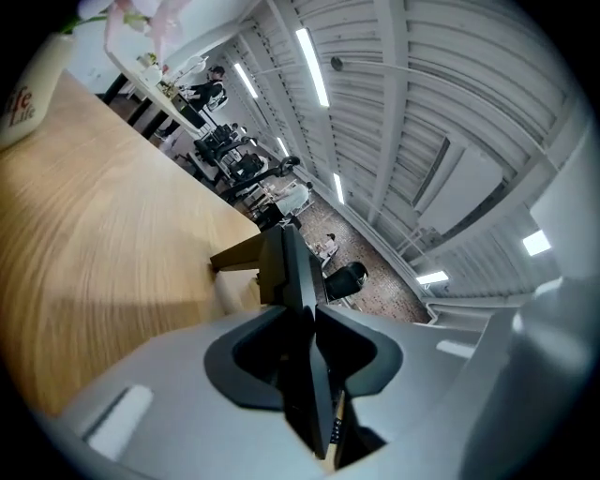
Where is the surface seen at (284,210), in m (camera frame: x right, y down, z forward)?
(-0.308, -0.577, 2.964)

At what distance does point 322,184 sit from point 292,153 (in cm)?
156.6

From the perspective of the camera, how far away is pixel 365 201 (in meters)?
3.574

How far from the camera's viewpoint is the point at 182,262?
4.73 inches

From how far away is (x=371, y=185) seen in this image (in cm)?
305.8

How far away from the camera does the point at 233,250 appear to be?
138 millimetres

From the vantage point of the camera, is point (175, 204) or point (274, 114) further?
point (274, 114)

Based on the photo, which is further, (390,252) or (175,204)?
(390,252)

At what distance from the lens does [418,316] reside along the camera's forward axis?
2741 millimetres

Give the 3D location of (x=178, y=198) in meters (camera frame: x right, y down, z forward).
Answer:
(-0.183, -0.059, 0.171)

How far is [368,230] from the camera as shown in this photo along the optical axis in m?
3.867

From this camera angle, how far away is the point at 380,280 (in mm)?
3440

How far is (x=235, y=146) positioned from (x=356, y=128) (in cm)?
224.1

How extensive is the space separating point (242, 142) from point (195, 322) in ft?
8.997

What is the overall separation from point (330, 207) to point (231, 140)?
3.654 metres

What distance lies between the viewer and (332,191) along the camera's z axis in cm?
457.0

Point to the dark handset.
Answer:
(283, 267)

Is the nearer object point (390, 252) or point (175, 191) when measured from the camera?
point (175, 191)
